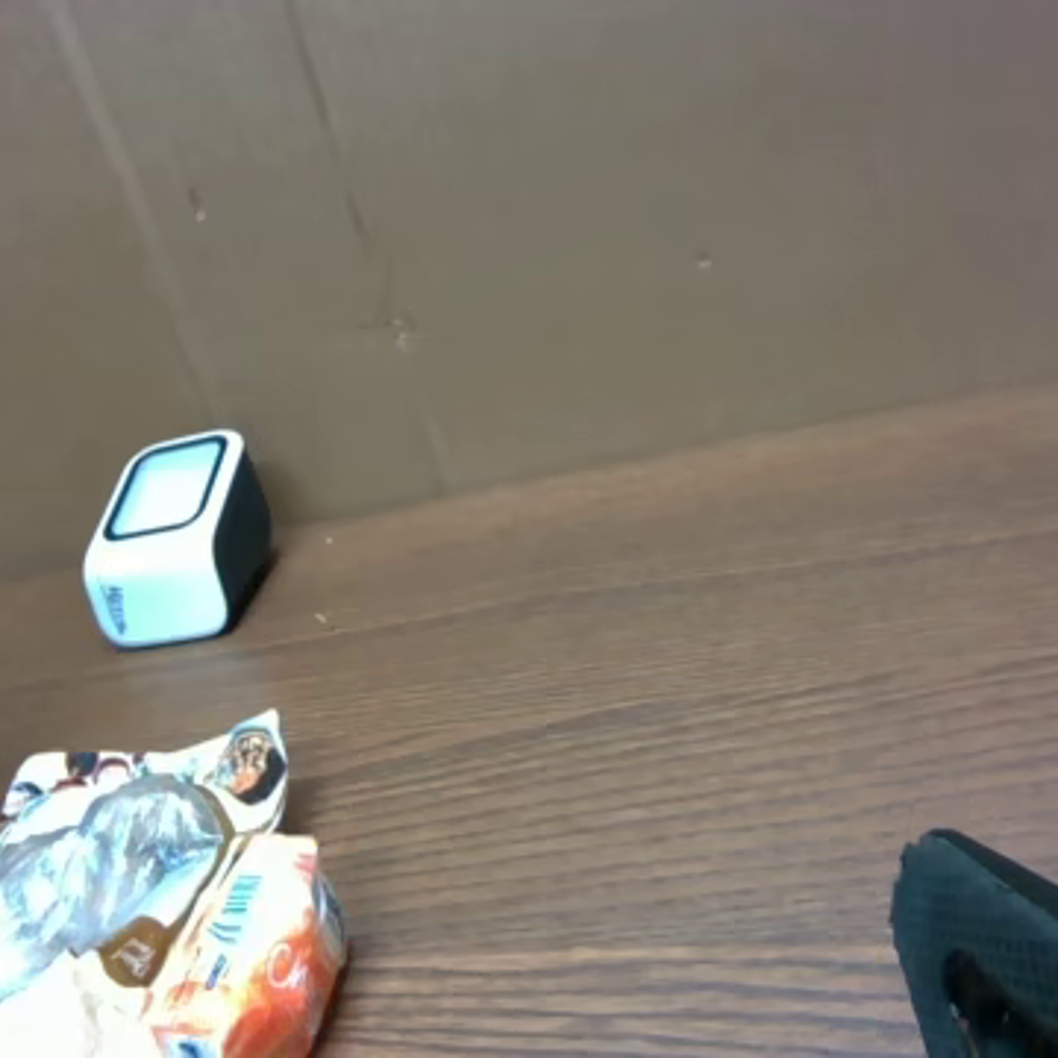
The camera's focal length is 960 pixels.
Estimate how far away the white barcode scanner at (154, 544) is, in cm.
59.7
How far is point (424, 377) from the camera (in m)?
0.63
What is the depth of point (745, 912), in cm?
29.8
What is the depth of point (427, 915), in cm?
33.5
